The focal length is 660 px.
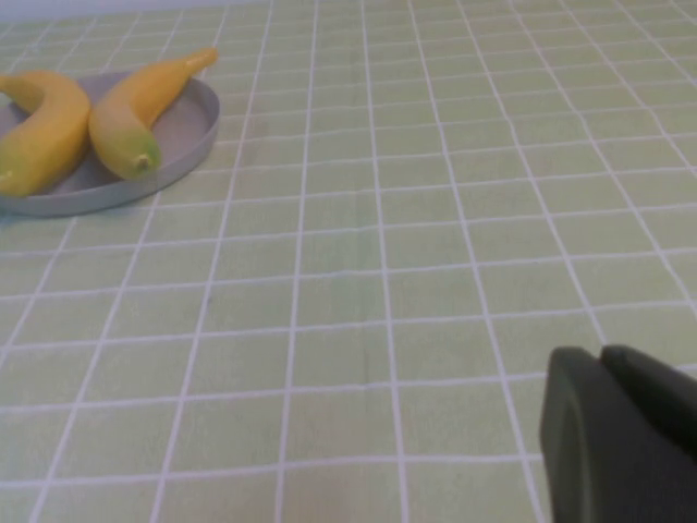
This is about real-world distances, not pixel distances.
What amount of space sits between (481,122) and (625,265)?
0.597 feet

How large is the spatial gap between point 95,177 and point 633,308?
1.192 feet

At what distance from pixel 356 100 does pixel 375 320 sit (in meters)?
0.262

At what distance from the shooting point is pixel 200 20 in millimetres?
725

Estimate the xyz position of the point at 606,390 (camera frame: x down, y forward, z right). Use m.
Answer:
(0.017, 0.098, 0.038)

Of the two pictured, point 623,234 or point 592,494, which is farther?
point 623,234

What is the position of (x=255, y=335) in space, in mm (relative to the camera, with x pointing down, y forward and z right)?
(31, 339, -47)

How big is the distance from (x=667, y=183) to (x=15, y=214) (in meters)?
0.423

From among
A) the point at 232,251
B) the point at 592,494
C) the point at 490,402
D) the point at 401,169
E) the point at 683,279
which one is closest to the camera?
the point at 592,494

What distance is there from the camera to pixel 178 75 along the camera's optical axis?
0.541 metres

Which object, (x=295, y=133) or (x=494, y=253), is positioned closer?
(x=494, y=253)

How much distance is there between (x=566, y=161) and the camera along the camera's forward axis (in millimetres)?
442

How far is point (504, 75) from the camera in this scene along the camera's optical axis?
0.553 metres

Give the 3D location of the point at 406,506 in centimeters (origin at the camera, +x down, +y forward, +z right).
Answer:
(9.0, 25.8, 2.3)

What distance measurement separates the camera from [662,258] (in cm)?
35.8

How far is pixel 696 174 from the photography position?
0.417 m

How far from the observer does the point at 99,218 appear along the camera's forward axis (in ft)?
1.432

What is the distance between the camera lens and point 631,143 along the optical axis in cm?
45.3

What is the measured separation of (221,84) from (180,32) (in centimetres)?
15.8

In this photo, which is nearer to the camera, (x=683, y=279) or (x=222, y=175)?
(x=683, y=279)

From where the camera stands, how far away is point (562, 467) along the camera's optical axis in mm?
84

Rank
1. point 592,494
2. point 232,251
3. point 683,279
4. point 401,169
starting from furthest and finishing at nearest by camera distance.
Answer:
point 401,169, point 232,251, point 683,279, point 592,494

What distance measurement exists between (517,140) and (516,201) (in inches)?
3.06
